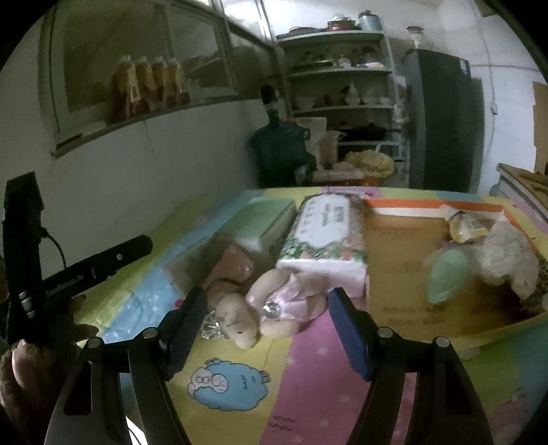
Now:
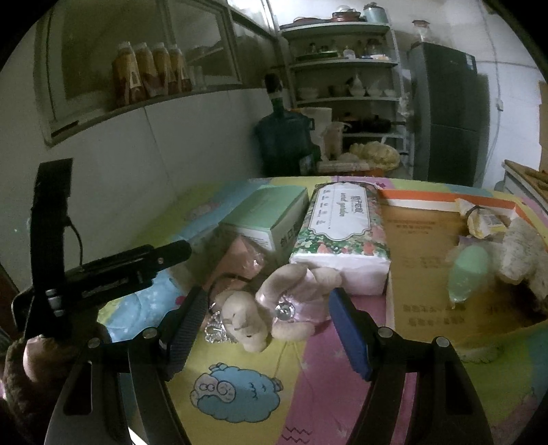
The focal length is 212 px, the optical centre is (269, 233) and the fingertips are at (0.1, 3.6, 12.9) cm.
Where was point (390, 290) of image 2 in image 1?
[368, 293]
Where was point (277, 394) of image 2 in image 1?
[265, 385]
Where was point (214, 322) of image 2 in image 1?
[209, 321]
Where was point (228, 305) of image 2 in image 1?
[221, 305]
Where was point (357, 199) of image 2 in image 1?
[340, 210]
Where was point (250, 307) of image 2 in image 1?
[241, 307]
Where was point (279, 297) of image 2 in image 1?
[266, 298]
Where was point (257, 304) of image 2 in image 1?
[247, 304]
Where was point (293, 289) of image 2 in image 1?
[278, 291]
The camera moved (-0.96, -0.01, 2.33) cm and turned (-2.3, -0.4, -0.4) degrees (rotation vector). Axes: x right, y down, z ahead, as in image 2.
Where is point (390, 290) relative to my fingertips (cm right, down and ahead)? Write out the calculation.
Match in image 1: (368, 293)
Lens distortion: too large to triangulate
Depth by eye ≈ 14.5 cm
Right of the camera ≈ 9.7 cm
Down from the camera ≈ 4.6 cm
Offset = (right, down, depth) − fingertips = (9.7, 4.6, 14.5) − (0.1, 3.6, 12.9) = (9.6, 1.0, 1.6) cm
Would closing now pinch that exact spot? no
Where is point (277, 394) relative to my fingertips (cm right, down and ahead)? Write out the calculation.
Match in image 1: (265, 385)
Lens distortion: too large to triangulate
Depth by eye ≈ 12.7 cm
Right of the camera ≈ 0.6 cm
Down from the camera ≈ 12.3 cm
Offset = (right, down, depth) − fingertips = (0.6, 12.3, 12.7) − (0.1, 3.6, 12.9) = (0.5, 8.7, -0.2) cm
Would closing now pinch that exact spot? no
